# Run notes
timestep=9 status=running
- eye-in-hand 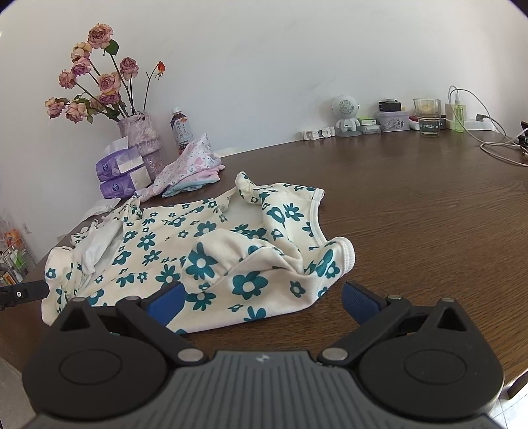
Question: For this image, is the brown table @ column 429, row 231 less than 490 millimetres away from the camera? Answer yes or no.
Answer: yes

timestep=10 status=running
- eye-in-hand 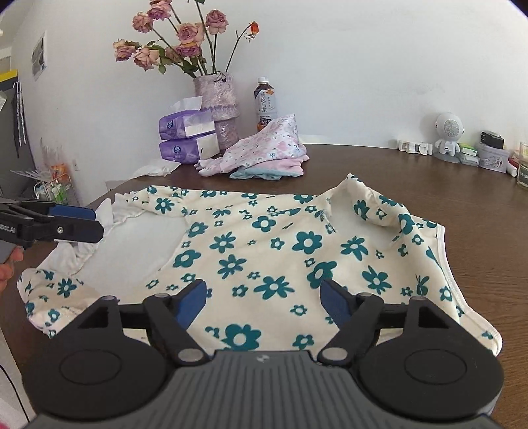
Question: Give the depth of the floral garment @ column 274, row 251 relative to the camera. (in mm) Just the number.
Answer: 259

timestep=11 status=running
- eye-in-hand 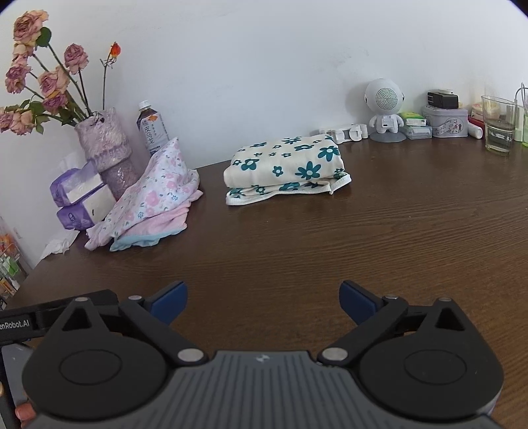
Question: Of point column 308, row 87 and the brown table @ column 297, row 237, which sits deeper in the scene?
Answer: point column 308, row 87

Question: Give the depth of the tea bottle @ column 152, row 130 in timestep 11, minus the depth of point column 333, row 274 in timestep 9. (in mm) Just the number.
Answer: 327

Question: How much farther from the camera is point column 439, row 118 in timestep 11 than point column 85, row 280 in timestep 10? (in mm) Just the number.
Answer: 155

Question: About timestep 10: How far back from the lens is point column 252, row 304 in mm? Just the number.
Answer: 199

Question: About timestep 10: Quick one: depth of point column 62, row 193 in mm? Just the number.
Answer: 1287

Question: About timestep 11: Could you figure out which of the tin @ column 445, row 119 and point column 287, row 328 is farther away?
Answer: tin @ column 445, row 119

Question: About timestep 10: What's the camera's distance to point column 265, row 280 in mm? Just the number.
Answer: 221

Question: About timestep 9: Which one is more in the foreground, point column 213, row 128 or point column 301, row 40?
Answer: point column 301, row 40

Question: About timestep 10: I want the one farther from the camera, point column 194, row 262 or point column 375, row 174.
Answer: point column 375, row 174

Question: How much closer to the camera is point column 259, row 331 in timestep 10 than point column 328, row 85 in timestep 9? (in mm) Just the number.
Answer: 515

